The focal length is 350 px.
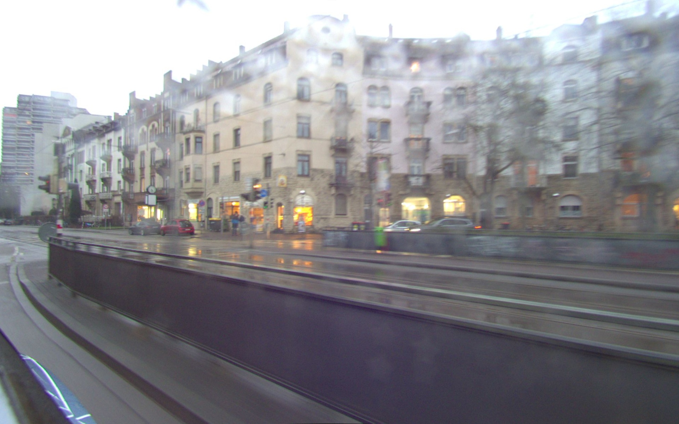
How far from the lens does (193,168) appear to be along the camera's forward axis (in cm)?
4036

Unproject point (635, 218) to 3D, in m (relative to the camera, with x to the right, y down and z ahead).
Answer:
(25.86, 0.68, 30.26)

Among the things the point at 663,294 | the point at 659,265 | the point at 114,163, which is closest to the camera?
the point at 663,294

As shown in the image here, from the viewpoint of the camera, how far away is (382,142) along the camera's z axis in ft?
112

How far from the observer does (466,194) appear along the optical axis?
3423 cm

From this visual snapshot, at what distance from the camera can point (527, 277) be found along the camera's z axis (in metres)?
8.50

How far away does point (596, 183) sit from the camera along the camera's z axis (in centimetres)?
3178

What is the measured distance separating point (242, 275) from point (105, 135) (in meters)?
43.3

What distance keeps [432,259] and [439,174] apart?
981 inches

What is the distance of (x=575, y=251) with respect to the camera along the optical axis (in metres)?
9.53

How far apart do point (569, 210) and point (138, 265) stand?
3533 centimetres

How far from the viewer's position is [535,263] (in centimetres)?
1009

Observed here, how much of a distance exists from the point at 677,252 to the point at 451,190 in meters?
26.5

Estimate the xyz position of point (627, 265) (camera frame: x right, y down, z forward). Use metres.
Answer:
(7.35, 1.33, 8.84)

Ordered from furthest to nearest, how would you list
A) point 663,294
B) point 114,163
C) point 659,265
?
point 114,163, point 659,265, point 663,294

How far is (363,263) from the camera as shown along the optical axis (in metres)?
11.3

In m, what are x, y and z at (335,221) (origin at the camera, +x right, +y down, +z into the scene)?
(0.12, 0.96, 33.00)

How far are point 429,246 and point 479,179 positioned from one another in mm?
24921

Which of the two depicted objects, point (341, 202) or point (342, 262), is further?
point (341, 202)

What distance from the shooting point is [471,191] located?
3423 centimetres

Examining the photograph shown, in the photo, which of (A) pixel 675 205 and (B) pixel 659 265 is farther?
(A) pixel 675 205

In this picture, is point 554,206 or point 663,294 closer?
point 663,294

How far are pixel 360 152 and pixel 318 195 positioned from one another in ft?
19.0
